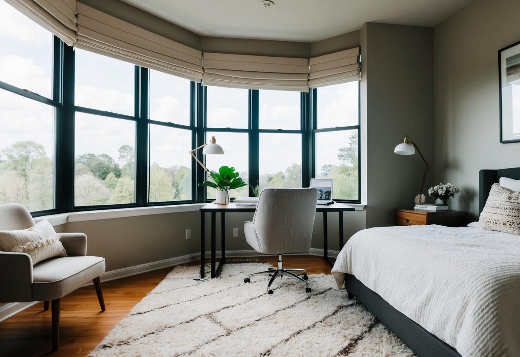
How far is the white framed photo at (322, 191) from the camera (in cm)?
334.2
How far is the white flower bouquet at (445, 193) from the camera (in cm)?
308.8
